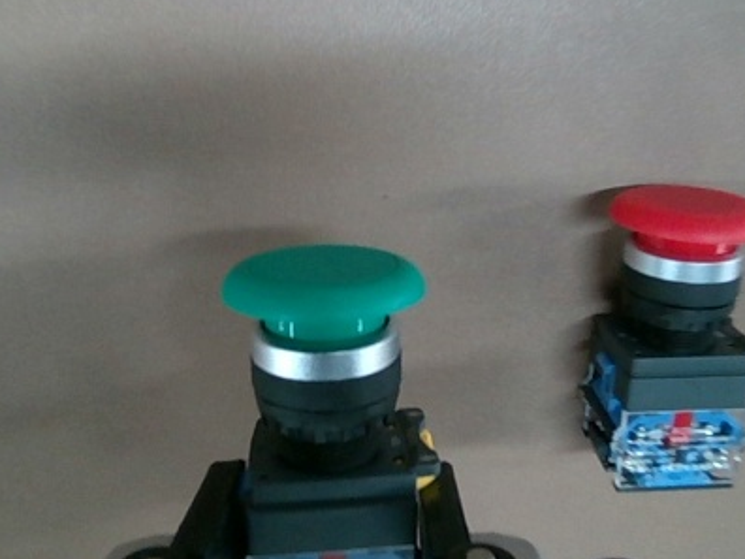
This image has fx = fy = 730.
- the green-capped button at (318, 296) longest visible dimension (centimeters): 3.7
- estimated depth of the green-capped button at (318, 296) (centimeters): 13.1
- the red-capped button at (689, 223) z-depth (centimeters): 17.1
